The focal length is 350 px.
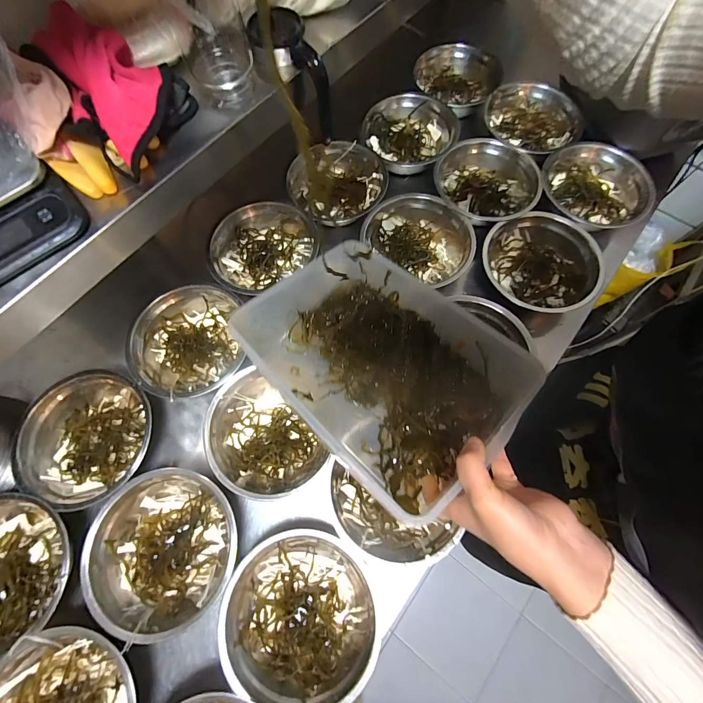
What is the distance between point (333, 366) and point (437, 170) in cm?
49.6

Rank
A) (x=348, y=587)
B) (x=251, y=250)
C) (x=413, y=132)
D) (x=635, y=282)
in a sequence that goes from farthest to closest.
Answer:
(x=635, y=282) > (x=413, y=132) > (x=251, y=250) > (x=348, y=587)

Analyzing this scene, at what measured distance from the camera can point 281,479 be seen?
1.633 feet

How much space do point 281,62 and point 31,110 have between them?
0.829 feet

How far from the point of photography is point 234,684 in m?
0.404

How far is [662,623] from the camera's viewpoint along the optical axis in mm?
228

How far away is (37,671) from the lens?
0.434 metres

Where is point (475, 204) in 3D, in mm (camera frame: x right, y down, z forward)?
(233, -275, 647)

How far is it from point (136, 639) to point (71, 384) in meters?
0.350

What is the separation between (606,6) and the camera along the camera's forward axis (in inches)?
8.64

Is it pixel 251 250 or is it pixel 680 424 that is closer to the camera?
pixel 680 424

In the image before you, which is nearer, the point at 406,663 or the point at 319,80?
the point at 319,80

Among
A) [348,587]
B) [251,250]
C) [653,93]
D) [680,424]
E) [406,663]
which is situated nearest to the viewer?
[680,424]

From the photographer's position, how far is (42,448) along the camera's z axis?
1.730 ft

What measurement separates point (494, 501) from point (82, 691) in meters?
0.560

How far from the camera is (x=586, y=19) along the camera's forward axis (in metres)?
0.224

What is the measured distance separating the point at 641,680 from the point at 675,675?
20mm

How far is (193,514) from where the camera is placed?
49.2 cm

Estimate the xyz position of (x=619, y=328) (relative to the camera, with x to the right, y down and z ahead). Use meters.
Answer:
(0.803, -0.070, 1.036)

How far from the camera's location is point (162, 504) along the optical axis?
1.634 feet

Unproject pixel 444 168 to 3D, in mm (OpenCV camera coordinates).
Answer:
(188, -370, 699)

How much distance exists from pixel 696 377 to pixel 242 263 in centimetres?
59.9

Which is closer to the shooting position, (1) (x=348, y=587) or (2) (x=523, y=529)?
(2) (x=523, y=529)
